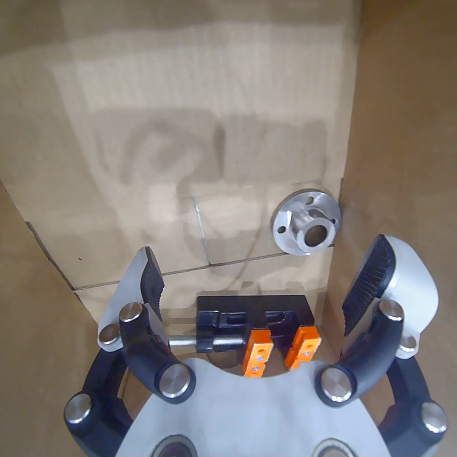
width across the round metal flange near (x=306, y=223) (inches) ... 2
the round metal flange near (x=306, y=223) camera distance (inches) ... 6
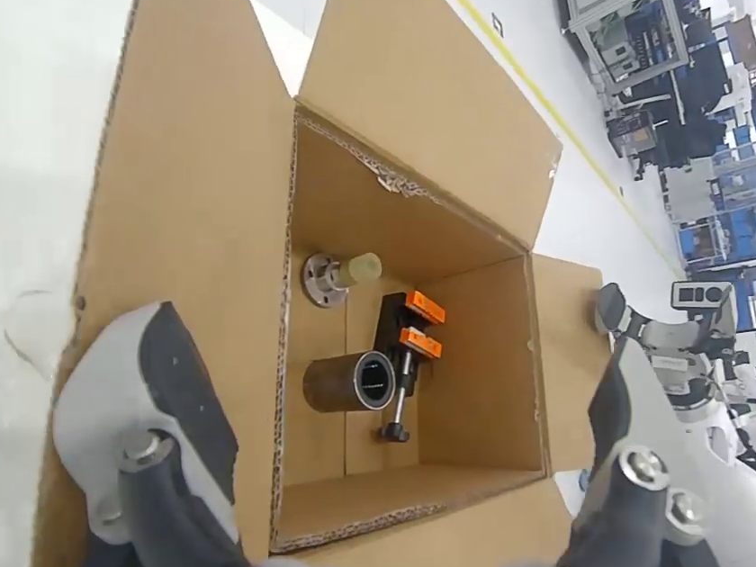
width across the cylinder near (x=351, y=382) (inches) ... 2
the cylinder near (x=351, y=382) camera distance (inches) ... 14
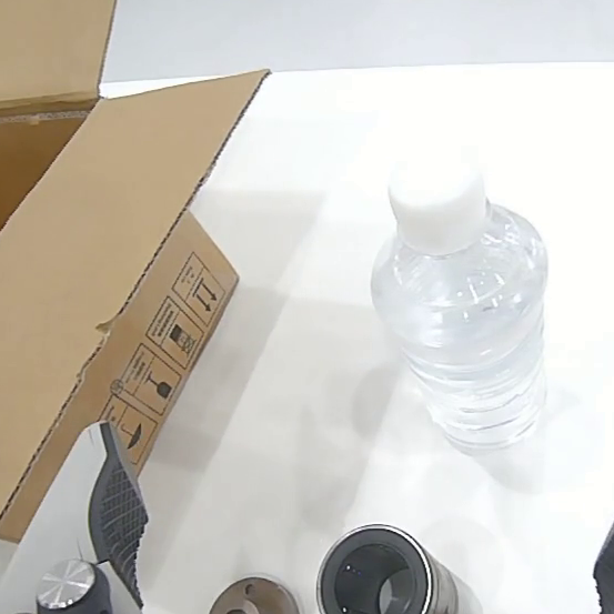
width across the white cap (inches) ... 1
the white cap camera distance (inches) ... 6
